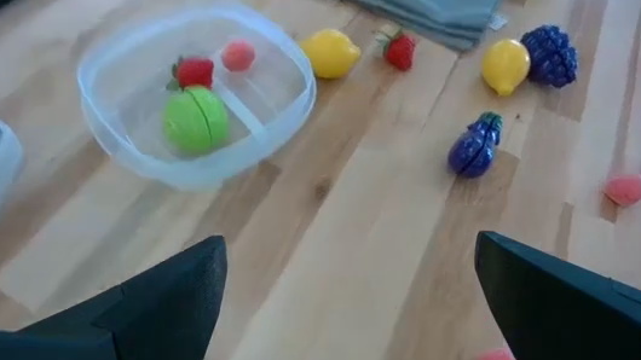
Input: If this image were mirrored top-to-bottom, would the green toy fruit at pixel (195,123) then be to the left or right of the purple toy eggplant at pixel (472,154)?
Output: left
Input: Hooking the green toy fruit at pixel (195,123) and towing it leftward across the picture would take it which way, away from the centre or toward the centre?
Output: away from the centre
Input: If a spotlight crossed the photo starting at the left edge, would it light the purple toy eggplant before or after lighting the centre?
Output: after
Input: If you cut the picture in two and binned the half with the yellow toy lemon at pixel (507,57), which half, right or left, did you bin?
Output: right
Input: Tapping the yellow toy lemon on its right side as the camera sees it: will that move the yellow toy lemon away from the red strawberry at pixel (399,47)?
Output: no
